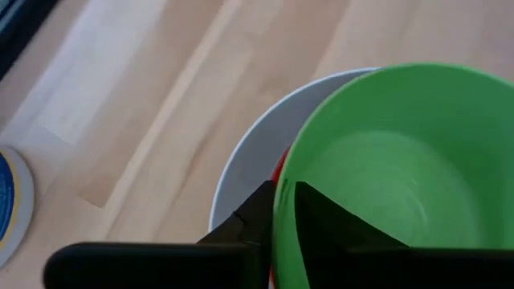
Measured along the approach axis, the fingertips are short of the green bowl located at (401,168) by 1.4 cm.
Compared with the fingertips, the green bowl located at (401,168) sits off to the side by 5.6 cm right.
